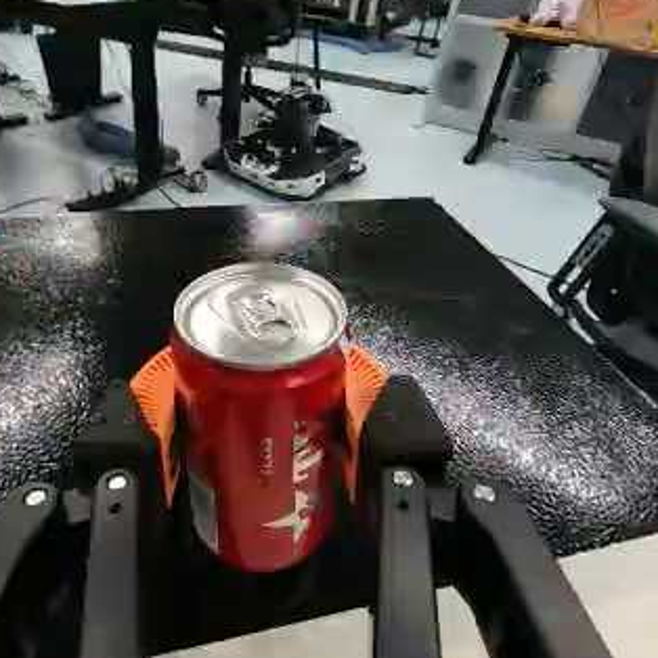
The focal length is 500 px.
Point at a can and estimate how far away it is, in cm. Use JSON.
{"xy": [256, 336], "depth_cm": 15.8}
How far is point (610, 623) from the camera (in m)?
0.20
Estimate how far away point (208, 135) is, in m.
2.87
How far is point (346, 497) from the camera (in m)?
0.23
